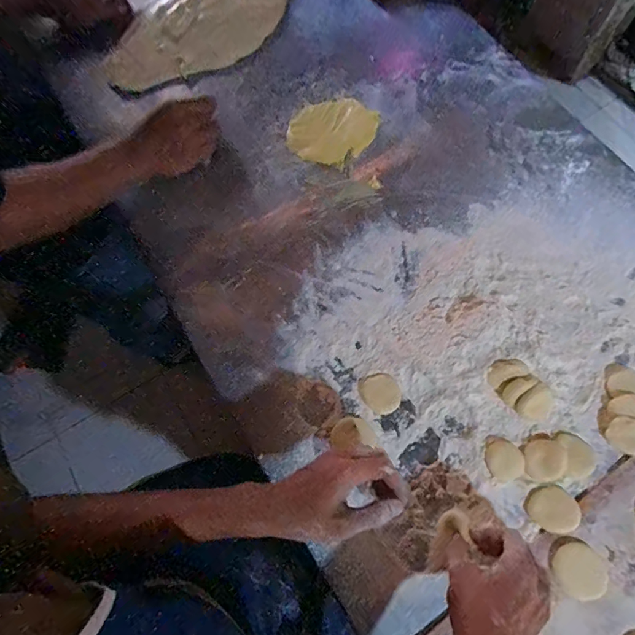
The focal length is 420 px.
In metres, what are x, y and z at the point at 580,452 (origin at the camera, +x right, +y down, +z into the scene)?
(0.302, 0.156, 0.479)

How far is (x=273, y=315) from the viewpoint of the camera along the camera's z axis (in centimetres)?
54.1

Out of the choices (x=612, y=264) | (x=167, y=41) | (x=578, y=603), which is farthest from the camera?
(x=167, y=41)

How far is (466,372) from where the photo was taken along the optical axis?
1.599 feet

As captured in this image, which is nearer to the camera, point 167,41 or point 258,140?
point 258,140

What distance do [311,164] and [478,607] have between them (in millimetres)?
548

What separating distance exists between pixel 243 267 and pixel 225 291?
42 millimetres

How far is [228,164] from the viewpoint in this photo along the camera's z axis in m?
0.597

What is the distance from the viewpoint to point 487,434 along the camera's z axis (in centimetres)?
48.5

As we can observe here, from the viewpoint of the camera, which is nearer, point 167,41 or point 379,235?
point 379,235

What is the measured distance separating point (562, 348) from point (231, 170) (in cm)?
49.8

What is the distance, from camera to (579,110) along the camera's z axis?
66.35 inches

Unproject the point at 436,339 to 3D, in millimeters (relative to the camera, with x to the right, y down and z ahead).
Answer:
(147, 27, 511)

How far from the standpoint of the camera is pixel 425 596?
1.447ft

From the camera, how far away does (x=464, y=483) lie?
1.555ft

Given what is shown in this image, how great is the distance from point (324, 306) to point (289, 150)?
242mm

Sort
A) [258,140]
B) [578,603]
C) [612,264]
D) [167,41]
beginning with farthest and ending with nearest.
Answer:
[167,41]
[258,140]
[612,264]
[578,603]

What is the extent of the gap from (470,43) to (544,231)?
0.343 m

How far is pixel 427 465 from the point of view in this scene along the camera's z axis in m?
0.483

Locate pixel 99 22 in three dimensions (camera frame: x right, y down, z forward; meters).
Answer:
(-0.414, -0.560, 0.789)

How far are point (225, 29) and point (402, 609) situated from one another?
884mm

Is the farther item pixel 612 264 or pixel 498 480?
pixel 612 264

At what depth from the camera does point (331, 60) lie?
0.670 m
